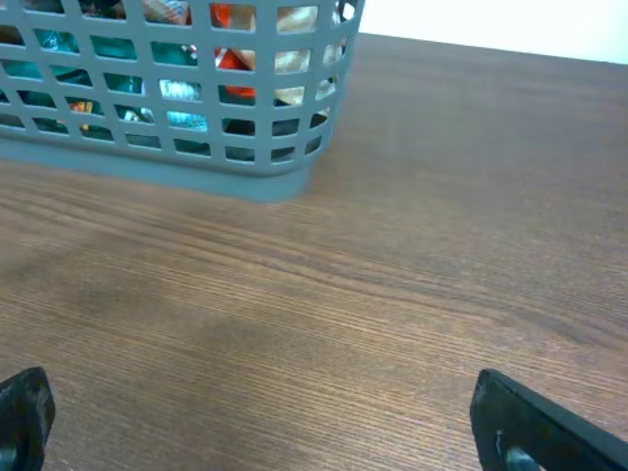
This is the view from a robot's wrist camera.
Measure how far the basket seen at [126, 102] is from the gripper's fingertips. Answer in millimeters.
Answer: Approx. 237 mm
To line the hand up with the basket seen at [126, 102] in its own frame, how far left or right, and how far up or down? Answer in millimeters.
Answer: Left: 91 mm, then up: 34 mm
